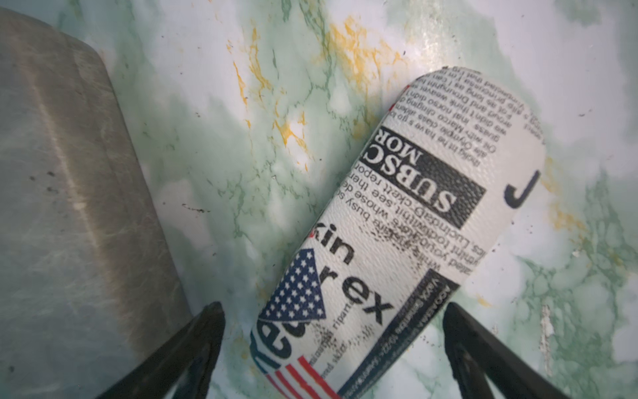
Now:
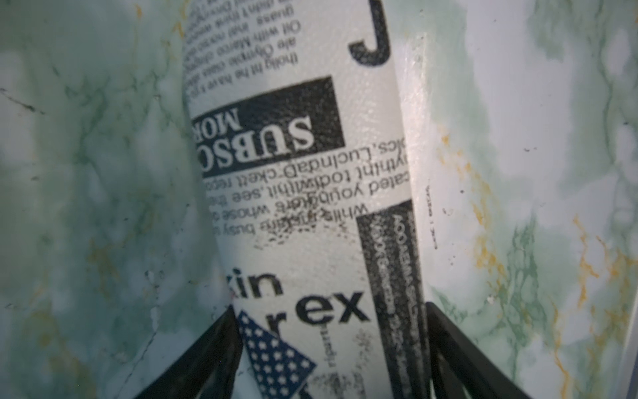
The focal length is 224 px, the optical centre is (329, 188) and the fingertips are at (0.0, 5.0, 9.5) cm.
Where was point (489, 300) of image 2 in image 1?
[575, 254]
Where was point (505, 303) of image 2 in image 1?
[592, 253]
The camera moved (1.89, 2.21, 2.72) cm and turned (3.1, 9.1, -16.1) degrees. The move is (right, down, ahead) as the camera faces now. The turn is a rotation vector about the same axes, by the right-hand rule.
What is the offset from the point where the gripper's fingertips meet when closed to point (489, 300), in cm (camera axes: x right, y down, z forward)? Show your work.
In image 1: (575, 254)
Lens distortion: small, but non-square pixels can throw off triangulation
Depth ≈ 11.0 cm
Right of the camera ≈ 7.9 cm
Down from the camera ≈ 5.2 cm
From the fingertips = (right, down, depth) − fingertips = (7.9, 5.2, 11.0) − (0.0, 5.0, 9.5) = (7.9, 0.2, 1.5) cm
Would closing now pinch that exact spot? no
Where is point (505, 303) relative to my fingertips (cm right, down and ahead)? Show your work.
In image 1: (592, 253)
Lens distortion: small, but non-square pixels can throw off triangulation
Depth ≈ 11.2 cm
Right of the camera ≈ 8.8 cm
Down from the camera ≈ 5.5 cm
From the fingertips = (right, down, depth) − fingertips = (8.8, 5.5, 11.2) − (0.0, 5.0, 9.5) = (8.8, 0.5, 1.7) cm
Would closing now pinch that exact spot? no
